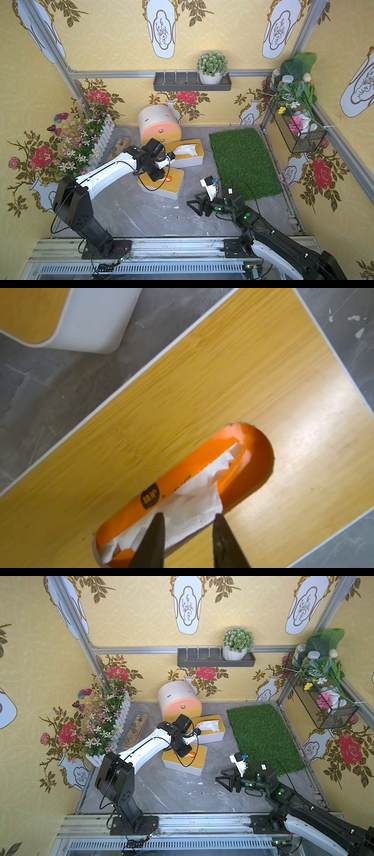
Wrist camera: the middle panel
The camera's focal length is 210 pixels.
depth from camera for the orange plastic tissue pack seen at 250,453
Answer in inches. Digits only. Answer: 4.6
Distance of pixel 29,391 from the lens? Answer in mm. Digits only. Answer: 195
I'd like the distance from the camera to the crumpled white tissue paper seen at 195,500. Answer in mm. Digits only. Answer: 114
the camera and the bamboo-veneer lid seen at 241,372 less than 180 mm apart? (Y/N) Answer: Y
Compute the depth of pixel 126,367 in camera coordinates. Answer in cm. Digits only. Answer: 18.9
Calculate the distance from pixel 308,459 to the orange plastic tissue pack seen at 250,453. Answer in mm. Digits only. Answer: 28
